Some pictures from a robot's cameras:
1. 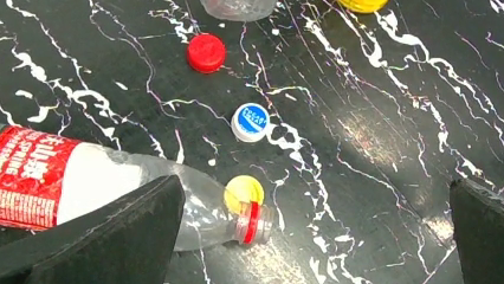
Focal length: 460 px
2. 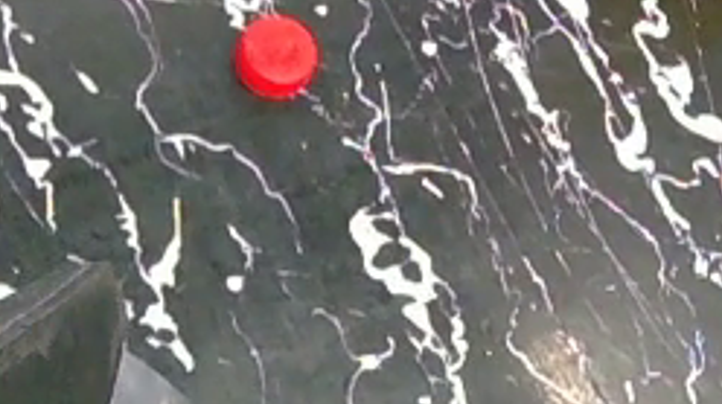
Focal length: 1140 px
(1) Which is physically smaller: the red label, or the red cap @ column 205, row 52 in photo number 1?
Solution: The red cap.
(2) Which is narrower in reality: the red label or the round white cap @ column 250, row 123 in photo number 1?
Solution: The round white cap.
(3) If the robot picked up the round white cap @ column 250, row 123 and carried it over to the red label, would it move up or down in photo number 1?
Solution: Down.
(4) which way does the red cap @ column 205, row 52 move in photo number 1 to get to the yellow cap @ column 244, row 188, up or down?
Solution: Down.
